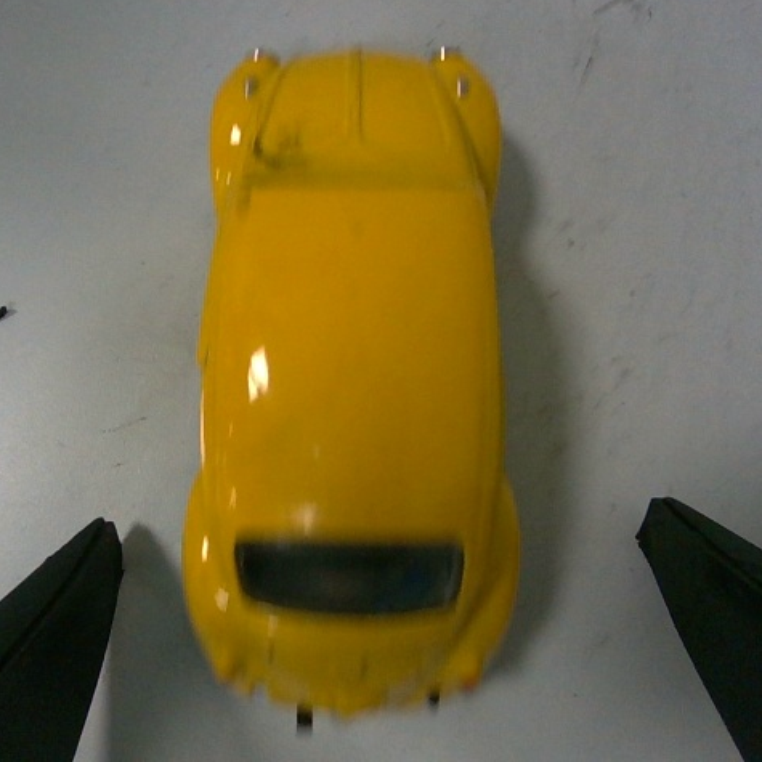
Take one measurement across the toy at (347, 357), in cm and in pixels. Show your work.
Real size ≈ 9.2 cm
Endpoints: (342, 53), (353, 713)
Apparent size = sqrt((353 - 342)^2 + (713 - 53)^2) = 660 px
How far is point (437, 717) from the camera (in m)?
0.10
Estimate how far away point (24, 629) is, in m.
0.07
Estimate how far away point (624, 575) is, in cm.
10.3
